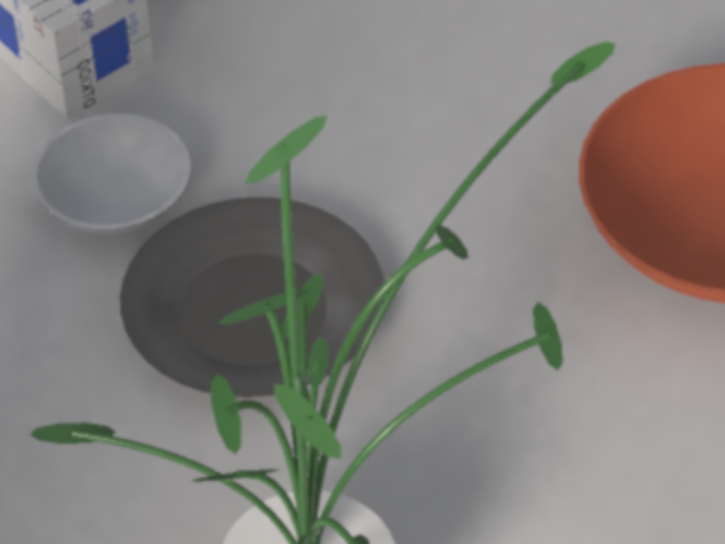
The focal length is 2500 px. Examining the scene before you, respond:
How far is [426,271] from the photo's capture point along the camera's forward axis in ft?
4.572

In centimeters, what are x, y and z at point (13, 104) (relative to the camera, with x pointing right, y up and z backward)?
(-20.8, 10.0, -149.0)

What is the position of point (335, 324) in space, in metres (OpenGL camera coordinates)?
(-0.015, -0.029, -1.358)

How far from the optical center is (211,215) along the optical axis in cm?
140.5

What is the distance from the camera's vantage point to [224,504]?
129.0cm

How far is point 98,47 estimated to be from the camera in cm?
146.0

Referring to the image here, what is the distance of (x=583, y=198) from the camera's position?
136.8 centimetres

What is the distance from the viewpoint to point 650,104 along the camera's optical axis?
143.0cm

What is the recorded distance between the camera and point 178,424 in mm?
1325

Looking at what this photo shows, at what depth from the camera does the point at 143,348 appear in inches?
52.74

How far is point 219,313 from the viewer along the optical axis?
1.371 meters
